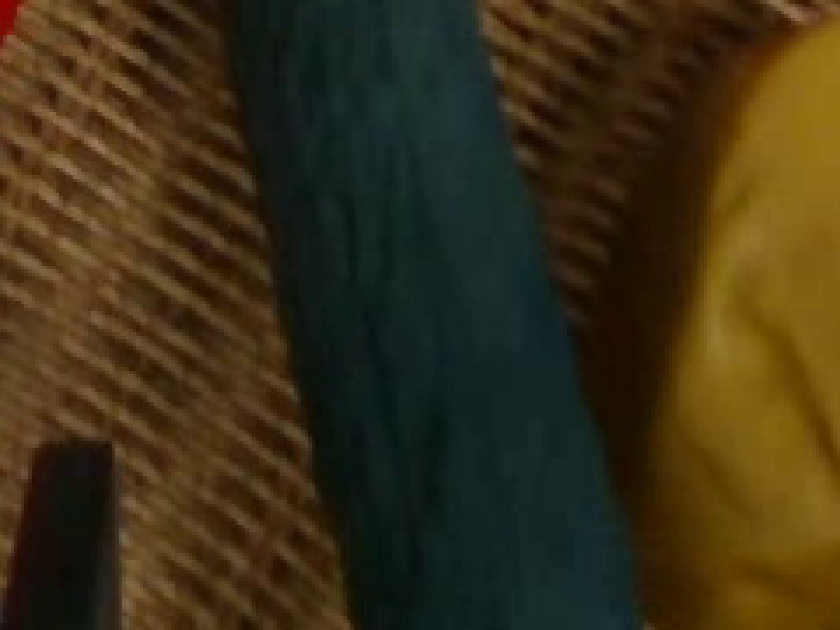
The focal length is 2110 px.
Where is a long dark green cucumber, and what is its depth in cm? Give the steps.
Location: (460, 453)
Edges: (280, 302), (541, 235)
Size in pixels = √((541 - 280)² + (302 - 235)²) = 269 px
Real size ≈ 3.5 cm
Depth = focal length · real size / size in pixels = 2110 · 3.5 / 269 = 27.5 cm
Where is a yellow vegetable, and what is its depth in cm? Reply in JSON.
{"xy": [810, 313], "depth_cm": 27.6}
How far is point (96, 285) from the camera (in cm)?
32.3
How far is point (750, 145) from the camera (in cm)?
28.2
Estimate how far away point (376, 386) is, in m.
0.260
